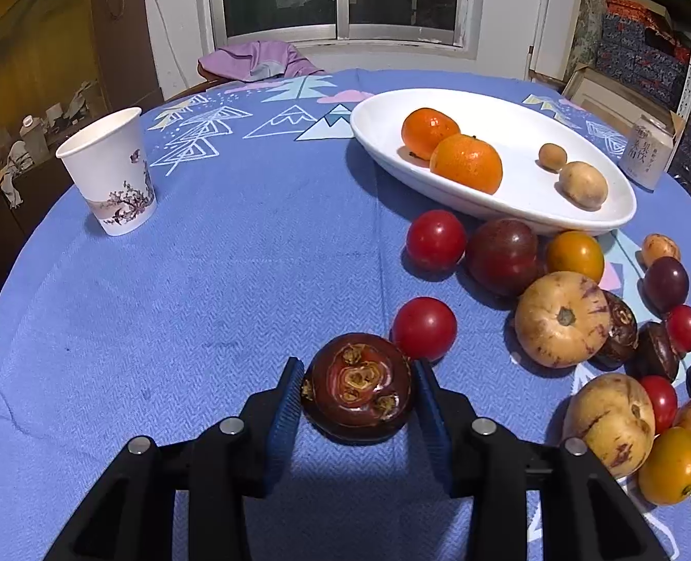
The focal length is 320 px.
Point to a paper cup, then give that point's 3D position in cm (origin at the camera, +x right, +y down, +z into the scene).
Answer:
(112,170), at (-16.1, -7.6, 16.5)

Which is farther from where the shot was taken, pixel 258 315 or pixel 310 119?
pixel 310 119

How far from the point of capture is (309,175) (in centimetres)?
23.4

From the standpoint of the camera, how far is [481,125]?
0.294 meters

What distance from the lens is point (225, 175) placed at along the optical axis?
9.65 inches

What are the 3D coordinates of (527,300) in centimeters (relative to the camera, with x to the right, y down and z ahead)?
(8.1, 0.8, 12.5)

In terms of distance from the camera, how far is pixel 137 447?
0.061 meters

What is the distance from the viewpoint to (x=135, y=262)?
178mm

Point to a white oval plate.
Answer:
(614, 217)

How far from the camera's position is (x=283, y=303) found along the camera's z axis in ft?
0.508

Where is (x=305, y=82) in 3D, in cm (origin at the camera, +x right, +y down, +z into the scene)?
(-6.5, -30.8, 42.3)

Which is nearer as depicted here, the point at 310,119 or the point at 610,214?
the point at 610,214

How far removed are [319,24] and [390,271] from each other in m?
1.430

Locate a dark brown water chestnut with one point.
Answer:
[359, 387]

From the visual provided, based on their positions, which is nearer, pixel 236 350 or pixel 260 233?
pixel 236 350

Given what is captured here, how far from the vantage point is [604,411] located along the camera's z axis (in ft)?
0.260

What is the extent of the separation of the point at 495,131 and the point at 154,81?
134.1 centimetres

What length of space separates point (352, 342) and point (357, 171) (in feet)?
0.531

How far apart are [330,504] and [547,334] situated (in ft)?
0.362

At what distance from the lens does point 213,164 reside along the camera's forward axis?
262 mm
